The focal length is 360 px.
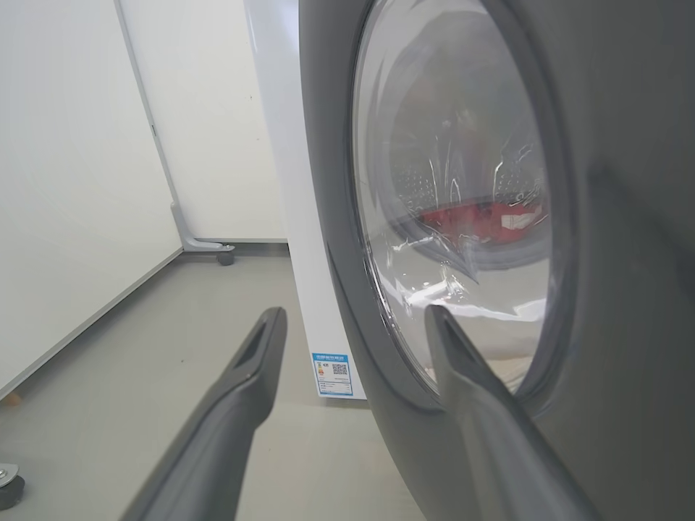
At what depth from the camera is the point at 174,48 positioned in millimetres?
1052

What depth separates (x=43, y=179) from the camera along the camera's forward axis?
0.82 meters

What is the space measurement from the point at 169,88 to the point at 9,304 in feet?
2.45

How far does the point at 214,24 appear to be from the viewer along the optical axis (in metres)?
1.00

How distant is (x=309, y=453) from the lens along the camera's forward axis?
57.8cm

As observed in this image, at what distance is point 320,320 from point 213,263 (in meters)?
0.92

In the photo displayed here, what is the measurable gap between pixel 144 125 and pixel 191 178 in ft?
0.68

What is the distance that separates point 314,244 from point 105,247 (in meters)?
0.81

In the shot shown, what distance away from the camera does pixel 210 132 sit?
45.22 inches

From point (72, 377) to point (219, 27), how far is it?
1.00 meters

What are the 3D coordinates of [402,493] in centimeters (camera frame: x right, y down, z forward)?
(8.2, 34.6, 49.7)

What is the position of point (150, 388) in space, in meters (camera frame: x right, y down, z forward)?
(-0.432, 0.283, 0.753)

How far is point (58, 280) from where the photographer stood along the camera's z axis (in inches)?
33.71

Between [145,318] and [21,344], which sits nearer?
[21,344]

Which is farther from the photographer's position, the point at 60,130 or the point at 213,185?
the point at 213,185

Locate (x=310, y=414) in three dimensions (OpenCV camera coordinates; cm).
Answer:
(-7.0, 29.4, 64.9)

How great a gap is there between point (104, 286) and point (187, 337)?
1.013 feet

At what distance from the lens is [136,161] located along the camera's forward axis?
3.632 feet

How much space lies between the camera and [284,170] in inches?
18.25

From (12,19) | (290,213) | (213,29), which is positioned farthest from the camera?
(213,29)

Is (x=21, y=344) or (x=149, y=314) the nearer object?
(x=21, y=344)

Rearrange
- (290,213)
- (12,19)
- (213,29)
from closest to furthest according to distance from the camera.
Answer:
(290,213) → (12,19) → (213,29)

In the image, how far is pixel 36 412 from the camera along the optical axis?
726 mm
